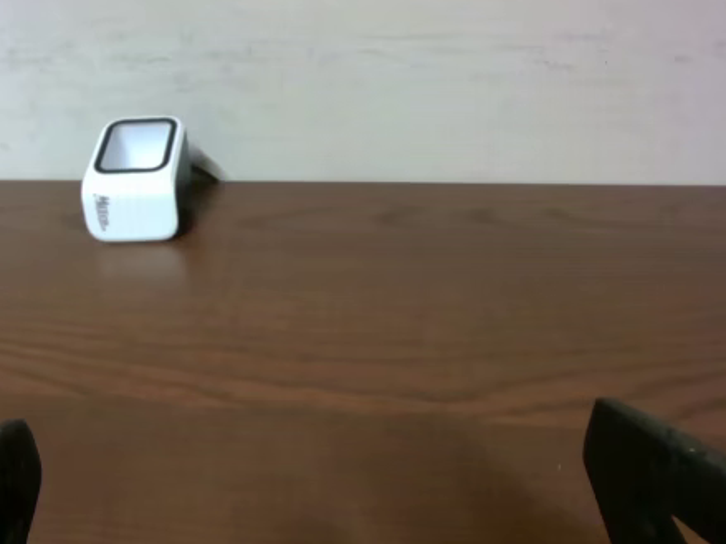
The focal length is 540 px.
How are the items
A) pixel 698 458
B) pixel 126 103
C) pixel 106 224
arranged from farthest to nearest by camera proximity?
pixel 126 103, pixel 106 224, pixel 698 458

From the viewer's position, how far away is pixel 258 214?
53.8 cm

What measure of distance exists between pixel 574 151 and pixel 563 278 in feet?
0.635

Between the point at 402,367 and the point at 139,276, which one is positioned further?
the point at 139,276

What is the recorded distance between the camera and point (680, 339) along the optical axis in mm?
379

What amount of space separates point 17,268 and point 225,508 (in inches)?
12.79

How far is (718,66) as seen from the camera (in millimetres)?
524

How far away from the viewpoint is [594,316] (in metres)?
0.398

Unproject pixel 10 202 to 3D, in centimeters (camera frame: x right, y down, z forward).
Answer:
(-40.0, -7.9, 56.3)

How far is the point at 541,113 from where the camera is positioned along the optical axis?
1.808ft

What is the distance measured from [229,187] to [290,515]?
41.3 centimetres

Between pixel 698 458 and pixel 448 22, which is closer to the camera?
pixel 698 458

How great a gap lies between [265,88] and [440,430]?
1.279 feet

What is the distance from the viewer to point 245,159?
58.7 centimetres

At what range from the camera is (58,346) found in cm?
36.0

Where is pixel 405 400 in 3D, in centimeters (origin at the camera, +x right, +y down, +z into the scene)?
(2.4, 7.7, 32.5)

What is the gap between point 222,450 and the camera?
0.959ft

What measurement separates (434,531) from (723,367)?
22.1cm

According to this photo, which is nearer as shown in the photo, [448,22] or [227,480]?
[227,480]

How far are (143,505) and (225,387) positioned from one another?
0.287 ft

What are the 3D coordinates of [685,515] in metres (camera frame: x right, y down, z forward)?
(0.041, 0.032, 0.075)

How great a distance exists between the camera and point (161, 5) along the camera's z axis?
49.7cm

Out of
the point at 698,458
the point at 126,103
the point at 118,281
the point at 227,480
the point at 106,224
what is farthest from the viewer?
the point at 126,103
